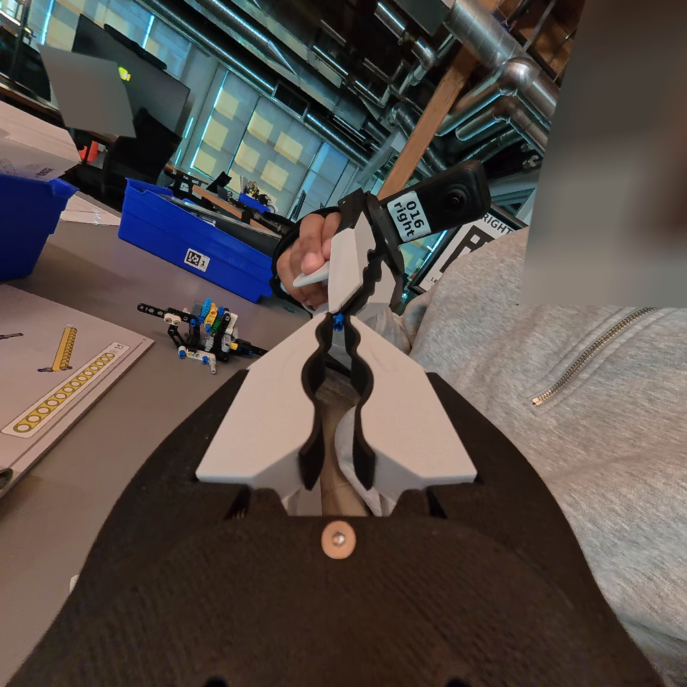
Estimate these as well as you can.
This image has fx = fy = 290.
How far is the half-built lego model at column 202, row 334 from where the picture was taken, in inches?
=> approx. 14 inches
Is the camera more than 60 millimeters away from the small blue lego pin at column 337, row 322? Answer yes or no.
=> yes
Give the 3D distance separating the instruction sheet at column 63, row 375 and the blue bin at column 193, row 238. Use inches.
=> approx. 16 inches
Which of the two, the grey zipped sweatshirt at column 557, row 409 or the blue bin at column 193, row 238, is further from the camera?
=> the blue bin
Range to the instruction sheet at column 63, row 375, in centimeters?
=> approx. 21 centimeters
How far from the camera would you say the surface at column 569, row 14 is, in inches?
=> approx. 92 inches
